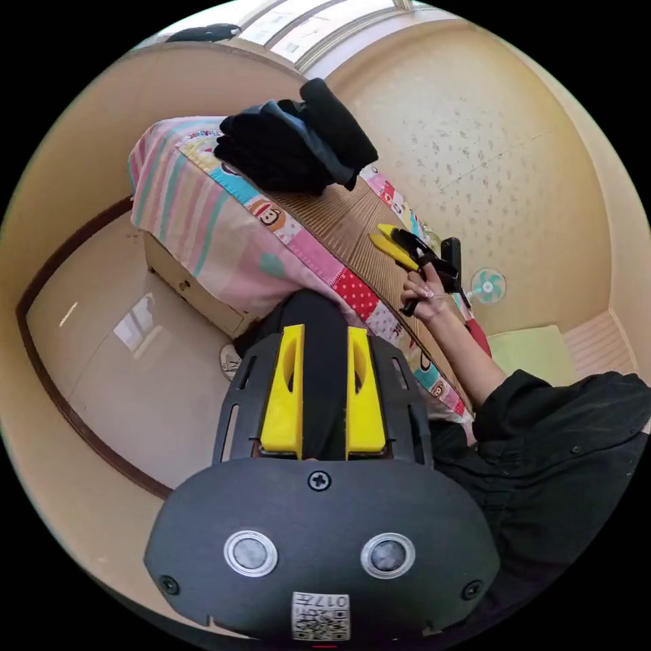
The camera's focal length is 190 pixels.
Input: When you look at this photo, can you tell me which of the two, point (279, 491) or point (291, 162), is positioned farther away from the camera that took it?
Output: point (291, 162)
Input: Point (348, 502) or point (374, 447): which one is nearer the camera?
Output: point (348, 502)
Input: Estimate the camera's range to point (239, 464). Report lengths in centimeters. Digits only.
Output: 4.8
